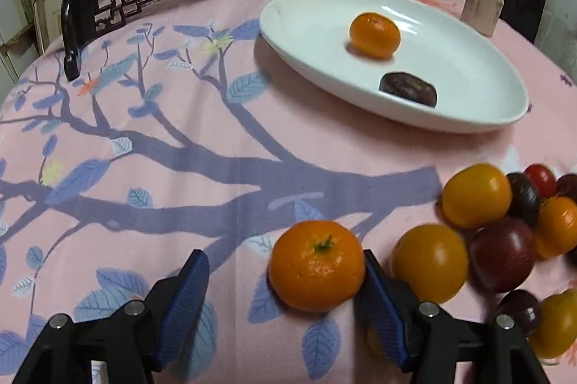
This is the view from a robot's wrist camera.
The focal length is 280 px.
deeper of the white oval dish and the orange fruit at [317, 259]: The white oval dish
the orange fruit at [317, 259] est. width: 4cm
